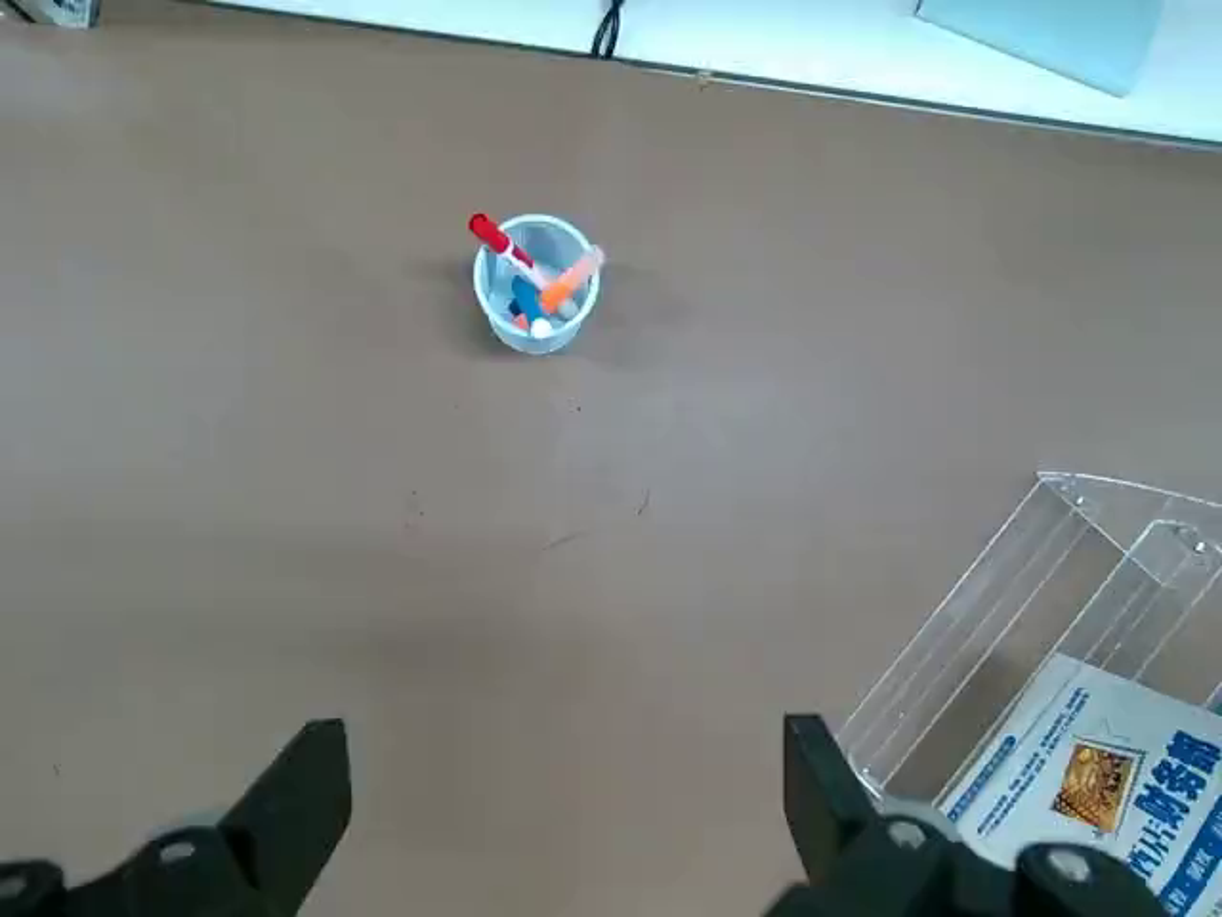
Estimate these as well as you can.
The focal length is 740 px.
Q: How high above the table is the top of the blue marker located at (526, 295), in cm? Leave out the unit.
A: 11.8
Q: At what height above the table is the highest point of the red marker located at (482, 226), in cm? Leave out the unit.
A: 12.5
